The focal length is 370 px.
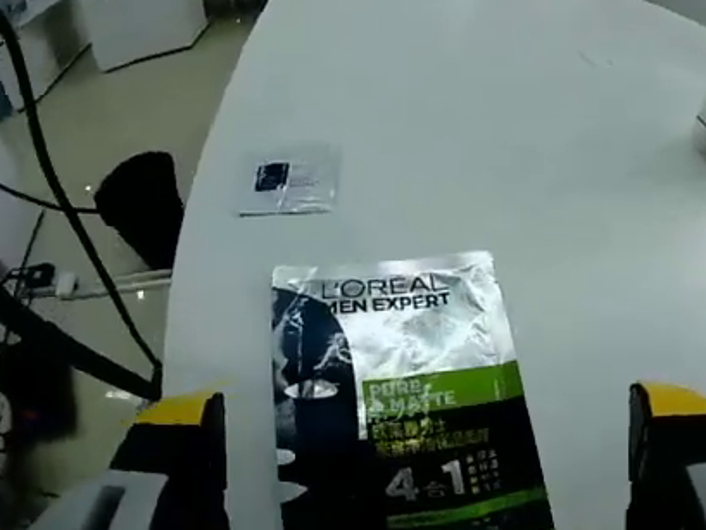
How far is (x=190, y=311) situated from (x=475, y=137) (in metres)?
0.227

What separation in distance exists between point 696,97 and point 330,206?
544 millimetres

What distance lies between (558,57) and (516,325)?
0.355 m

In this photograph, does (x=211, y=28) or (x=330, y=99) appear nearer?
(x=330, y=99)

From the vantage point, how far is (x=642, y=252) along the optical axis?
0.186m

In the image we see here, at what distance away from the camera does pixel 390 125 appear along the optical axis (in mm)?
261

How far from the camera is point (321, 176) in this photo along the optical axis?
9.25 inches

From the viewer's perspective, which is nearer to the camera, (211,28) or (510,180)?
(510,180)

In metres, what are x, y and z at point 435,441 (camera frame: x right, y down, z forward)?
(0.033, 0.078, 0.145)

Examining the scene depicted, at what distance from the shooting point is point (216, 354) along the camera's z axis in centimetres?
17.4

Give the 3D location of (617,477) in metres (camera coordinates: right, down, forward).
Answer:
(0.120, 0.110, 0.121)

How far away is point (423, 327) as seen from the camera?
175 mm

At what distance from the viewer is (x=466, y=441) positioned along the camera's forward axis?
14.3 cm

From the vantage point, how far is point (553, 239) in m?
0.198

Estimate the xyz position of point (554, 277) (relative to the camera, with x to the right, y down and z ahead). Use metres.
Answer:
(0.113, 0.009, 0.184)

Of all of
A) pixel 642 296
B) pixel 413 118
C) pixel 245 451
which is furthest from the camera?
pixel 413 118

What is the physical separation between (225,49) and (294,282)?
227.9cm

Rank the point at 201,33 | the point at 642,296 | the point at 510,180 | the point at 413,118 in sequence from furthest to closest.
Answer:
the point at 201,33 → the point at 413,118 → the point at 510,180 → the point at 642,296

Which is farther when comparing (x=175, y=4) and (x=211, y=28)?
(x=211, y=28)

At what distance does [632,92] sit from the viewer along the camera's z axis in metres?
0.295

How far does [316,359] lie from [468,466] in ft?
0.278

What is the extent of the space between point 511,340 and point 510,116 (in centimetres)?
19.5

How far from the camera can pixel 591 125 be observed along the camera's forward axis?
0.849ft
